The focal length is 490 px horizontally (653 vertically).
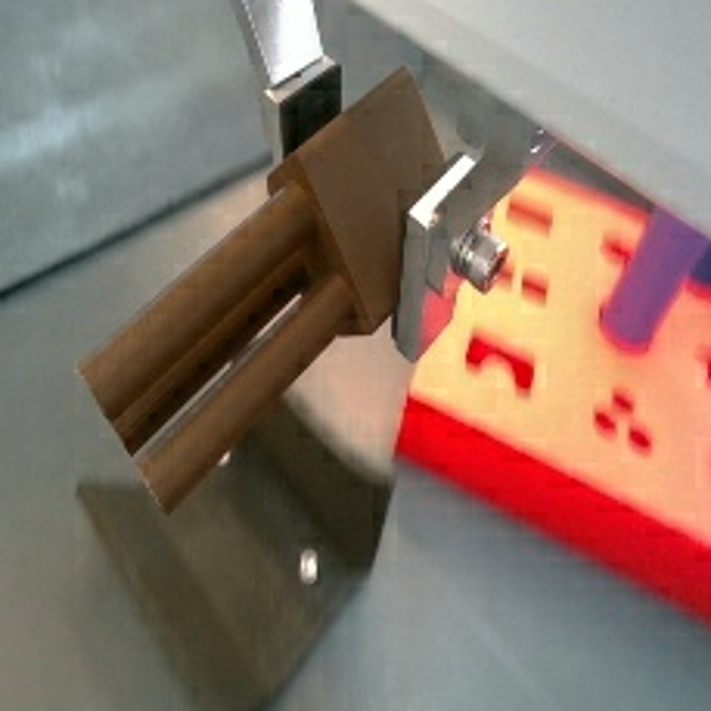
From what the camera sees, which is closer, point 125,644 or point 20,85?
point 125,644

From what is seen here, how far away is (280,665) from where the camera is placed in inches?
9.33

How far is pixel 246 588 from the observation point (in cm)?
25.4

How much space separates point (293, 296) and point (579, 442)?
215 millimetres

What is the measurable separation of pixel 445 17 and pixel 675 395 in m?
0.301

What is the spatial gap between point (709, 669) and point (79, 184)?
48.4 centimetres

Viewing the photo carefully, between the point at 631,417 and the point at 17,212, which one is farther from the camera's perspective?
the point at 17,212

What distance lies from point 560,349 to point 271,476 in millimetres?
194

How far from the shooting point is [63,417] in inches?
11.81

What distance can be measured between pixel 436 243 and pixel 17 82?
0.388m

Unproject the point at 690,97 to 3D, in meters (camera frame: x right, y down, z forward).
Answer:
(0.042, -0.024, 0.062)

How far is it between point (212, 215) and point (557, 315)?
28.8cm

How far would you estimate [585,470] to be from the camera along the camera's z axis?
26.9cm

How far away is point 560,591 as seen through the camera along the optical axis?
28.4 centimetres

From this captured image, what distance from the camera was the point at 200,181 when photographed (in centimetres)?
43.0

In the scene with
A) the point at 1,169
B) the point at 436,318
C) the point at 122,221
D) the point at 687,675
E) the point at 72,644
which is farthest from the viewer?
the point at 122,221

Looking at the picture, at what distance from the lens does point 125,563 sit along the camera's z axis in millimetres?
222

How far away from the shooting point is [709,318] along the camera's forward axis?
355 mm

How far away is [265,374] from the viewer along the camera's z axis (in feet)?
0.371

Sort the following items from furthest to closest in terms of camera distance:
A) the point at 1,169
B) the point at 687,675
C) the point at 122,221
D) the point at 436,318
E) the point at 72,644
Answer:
the point at 122,221, the point at 1,169, the point at 687,675, the point at 72,644, the point at 436,318

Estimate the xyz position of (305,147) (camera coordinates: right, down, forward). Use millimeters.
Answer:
(-12, -37, 114)

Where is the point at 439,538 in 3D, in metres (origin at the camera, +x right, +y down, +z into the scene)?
(0.050, 0.083, 0.292)

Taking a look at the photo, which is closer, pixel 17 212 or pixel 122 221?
pixel 17 212
